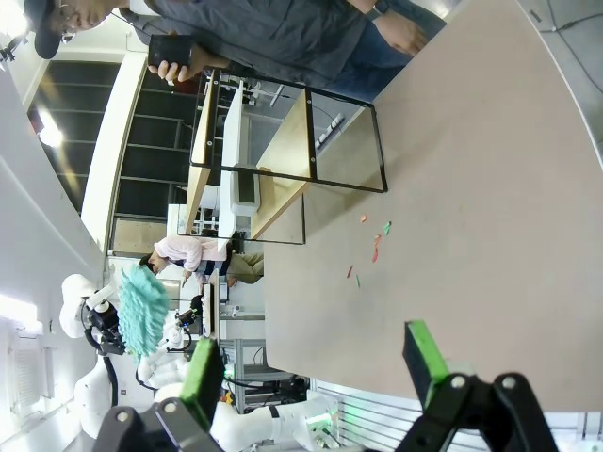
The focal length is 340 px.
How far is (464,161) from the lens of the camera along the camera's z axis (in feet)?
1.460

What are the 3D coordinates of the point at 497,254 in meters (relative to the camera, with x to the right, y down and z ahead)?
(0.255, 0.023, 0.383)

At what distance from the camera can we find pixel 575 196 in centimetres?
26.7

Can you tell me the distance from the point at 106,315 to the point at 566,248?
2.688ft

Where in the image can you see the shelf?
(284, 160)

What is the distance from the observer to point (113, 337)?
0.668 meters

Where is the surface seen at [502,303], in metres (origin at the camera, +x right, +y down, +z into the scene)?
(0.256, 0.083, 0.368)

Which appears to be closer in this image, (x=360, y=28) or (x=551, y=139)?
(x=551, y=139)

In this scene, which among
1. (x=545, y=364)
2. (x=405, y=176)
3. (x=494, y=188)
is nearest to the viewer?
(x=545, y=364)

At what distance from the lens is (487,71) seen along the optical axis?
0.376m

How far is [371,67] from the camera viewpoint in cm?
73.3

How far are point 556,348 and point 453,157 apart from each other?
30.4cm

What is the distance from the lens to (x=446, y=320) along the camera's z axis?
0.473 metres

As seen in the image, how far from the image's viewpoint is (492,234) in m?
0.395

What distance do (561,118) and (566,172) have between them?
6.2cm

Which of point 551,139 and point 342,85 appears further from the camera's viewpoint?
point 342,85

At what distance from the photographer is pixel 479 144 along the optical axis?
0.414m

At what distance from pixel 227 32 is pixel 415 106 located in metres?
0.406
